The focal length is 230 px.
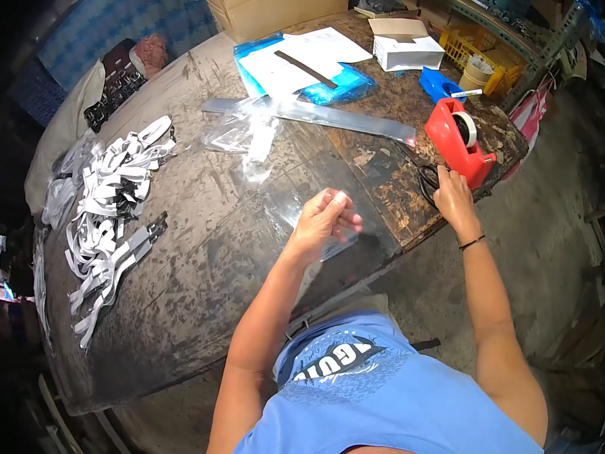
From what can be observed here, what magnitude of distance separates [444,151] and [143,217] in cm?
82.2

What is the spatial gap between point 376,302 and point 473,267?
25.4 cm

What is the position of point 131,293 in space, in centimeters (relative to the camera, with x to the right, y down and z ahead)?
(-48.6, 18.1, 50.0)

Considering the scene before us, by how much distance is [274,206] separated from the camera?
508 millimetres

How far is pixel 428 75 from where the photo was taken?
48.0cm

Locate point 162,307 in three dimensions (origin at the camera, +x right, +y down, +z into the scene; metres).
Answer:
(-0.352, 0.194, 0.476)

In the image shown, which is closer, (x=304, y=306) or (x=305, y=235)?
(x=305, y=235)

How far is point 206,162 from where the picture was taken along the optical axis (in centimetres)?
57.0

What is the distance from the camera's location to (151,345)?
0.450 metres

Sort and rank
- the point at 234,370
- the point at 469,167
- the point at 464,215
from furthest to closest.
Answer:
the point at 469,167
the point at 464,215
the point at 234,370

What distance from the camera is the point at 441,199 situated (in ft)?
1.256

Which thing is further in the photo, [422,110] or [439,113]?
[422,110]

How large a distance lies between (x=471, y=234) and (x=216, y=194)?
1.833 ft

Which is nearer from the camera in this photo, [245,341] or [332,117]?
[245,341]

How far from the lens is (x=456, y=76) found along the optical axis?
54.9 cm

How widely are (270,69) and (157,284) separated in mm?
692

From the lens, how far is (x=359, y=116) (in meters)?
0.536

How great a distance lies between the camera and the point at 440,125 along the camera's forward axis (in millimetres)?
437

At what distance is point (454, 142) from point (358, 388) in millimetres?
510

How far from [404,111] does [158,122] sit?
0.773 meters

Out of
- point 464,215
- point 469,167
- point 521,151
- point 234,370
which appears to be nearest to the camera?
point 234,370

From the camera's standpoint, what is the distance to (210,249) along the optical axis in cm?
50.0

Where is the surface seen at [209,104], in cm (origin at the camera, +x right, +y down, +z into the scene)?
(-30.1, -38.4, 61.8)
